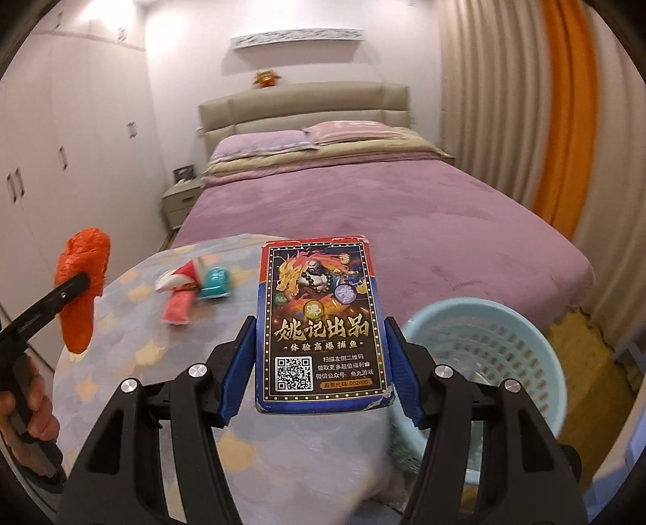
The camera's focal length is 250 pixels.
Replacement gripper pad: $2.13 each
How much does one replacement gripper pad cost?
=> $2.13
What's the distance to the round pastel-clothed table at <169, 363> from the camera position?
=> 0.267 m.
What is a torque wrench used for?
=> It tightens a bolt or nut to a specific torque.
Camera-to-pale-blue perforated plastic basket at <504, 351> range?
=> 0.320 m.
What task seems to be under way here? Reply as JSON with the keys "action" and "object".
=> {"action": "holding up with a gripper", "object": "printed box"}
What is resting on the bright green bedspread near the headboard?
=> Pillows, but the bedspread is pinkish-purple.
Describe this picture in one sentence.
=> In a bedroom with a large bed and white wardrobes, black gripper jaws hold a colourful printed box in front of a cloth-covered table, while a hand at the left works another gripper holding something orange.
